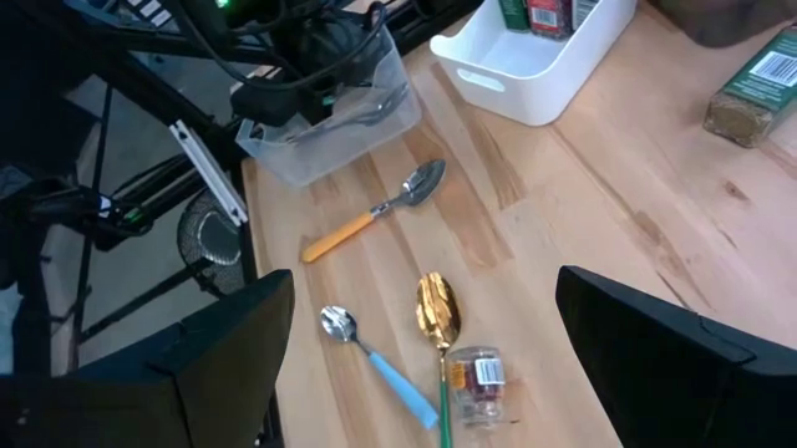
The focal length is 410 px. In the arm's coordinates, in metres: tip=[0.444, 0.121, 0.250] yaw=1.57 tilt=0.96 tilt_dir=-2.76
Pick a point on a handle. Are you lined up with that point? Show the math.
Handle: at (421, 410)
Spot straight below the gripper: (569, 388)
Gap right in the picture ~ -0.115 m
Gap up in the picture ~ -0.013 m
Picture right, in the arm's axes = (cos(yaw), sin(yaw)) = (cos(1.57), sin(1.57)) = (0.001, 1.000)
Picture up, in the arm's axes = (-sin(yaw), cos(yaw)) = (-1.000, 0.001)
Move = gap right * picture right + gap up * picture up = -0.115 * (0.001, 1.000) + (-0.013) * (-1.000, 0.001) = (0.013, -0.115) m
Target = tip + move = (0.444, 0.121) + (0.013, -0.115) = (0.457, 0.006) m
Distance to move = sqrt(0.013**2 + (-0.115)**2) = 0.116 m
Lined up (within 0.02 m)? 0.116 >= 0.02, so no
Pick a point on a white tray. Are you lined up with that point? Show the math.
White tray: at (538, 76)
Spot straight below the gripper: (569, 388)
Gap right in the picture ~ 0.032 m, after correcting for the viewing angle (in raw pixels, the point is left of the landing spot)
Gap up in the picture ~ 0.236 m
Picture right, in the arm's axes = (cos(yaw), sin(yaw)) = (cos(1.57), sin(1.57)) = (0.001, 1.000)
Picture up, in the arm's axes = (-sin(yaw), cos(yaw)) = (-1.000, 0.001)
Move = gap right * picture right + gap up * picture up = 0.032 * (0.001, 1.000) + 0.236 * (-1.000, 0.001) = (-0.236, 0.032) m
Target = tip + move = (0.444, 0.121) + (-0.236, 0.032) = (0.208, 0.153) m
Distance to move = sqrt((-0.236)**2 + 0.032**2) = 0.238 m
Lined up (within 0.02 m)? 0.238 >= 0.02, so no
